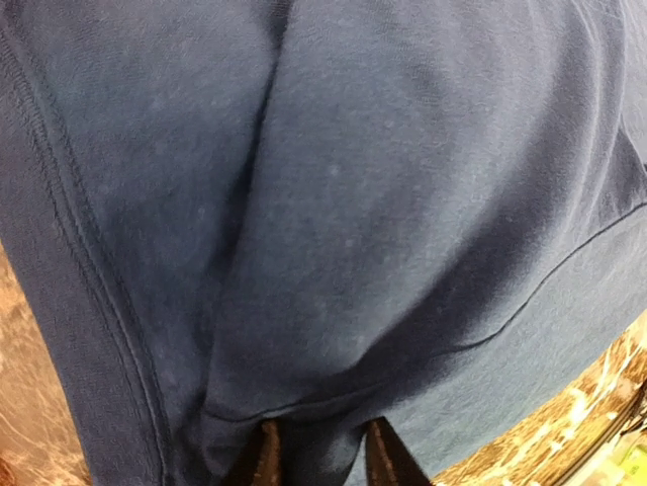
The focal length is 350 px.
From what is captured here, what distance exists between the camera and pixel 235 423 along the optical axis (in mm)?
83

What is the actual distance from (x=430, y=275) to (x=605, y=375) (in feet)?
0.829

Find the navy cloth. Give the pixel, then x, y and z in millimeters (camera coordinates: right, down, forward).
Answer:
[334,223], at (4, -5, 78)

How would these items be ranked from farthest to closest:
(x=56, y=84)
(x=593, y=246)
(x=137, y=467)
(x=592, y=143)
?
(x=593, y=246)
(x=592, y=143)
(x=137, y=467)
(x=56, y=84)

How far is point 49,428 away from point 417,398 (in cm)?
11.5

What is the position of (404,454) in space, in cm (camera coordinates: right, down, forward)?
(2.1, 4.8, 6.8)

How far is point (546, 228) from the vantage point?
101 mm

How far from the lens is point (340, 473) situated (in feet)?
0.306

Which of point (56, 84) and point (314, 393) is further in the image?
point (314, 393)

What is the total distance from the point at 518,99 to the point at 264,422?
4.71 inches

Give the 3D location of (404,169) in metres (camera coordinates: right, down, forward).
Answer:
(0.022, -0.018, 0.080)

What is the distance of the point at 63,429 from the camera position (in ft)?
0.239

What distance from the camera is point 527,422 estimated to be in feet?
0.518

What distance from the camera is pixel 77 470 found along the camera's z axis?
76 mm

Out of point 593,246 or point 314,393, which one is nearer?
point 314,393

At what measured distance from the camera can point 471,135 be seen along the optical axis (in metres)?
0.084

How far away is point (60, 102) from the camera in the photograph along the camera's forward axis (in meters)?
0.054

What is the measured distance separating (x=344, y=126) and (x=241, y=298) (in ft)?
0.147
